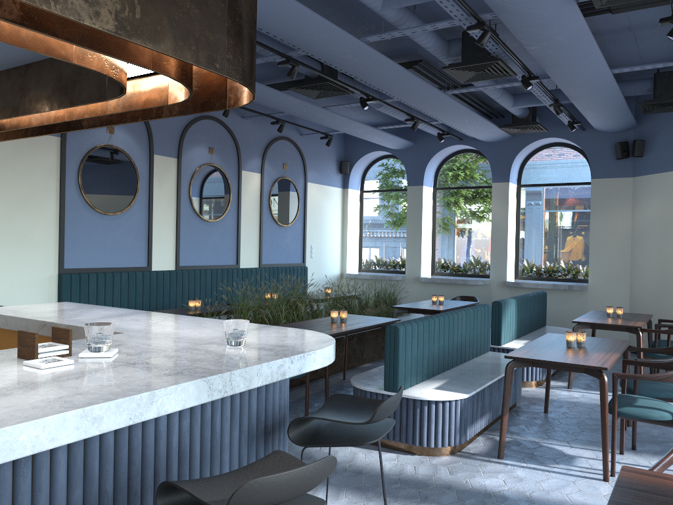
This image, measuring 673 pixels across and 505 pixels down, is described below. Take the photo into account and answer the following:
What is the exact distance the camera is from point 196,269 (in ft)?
27.3

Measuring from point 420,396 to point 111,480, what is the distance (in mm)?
2750

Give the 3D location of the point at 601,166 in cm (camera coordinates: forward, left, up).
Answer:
(918, -417, 135)

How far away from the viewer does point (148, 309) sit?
24.8 feet

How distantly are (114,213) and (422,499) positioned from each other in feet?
17.2

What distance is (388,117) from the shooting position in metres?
10.7

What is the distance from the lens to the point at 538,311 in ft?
26.0

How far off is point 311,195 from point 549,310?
180 inches

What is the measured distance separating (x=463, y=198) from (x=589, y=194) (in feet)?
7.19

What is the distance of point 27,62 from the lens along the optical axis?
313 centimetres

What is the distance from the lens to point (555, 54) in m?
5.49

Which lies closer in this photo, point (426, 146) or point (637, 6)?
point (637, 6)

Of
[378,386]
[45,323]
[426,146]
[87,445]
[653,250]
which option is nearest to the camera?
[87,445]

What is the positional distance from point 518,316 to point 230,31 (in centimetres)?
564

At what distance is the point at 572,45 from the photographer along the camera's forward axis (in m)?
5.29

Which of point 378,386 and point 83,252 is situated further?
point 83,252

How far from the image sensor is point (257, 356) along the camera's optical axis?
7.32 feet

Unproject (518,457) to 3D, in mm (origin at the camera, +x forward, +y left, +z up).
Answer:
(4284, -1336, -1509)

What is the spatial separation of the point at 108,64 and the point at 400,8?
3499 mm

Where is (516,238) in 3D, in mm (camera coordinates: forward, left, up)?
(10352, -3193, 251)

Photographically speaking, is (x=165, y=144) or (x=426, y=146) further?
(x=426, y=146)

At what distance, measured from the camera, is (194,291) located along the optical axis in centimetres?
823

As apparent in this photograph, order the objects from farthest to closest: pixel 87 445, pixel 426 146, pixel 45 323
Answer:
pixel 426 146 → pixel 45 323 → pixel 87 445
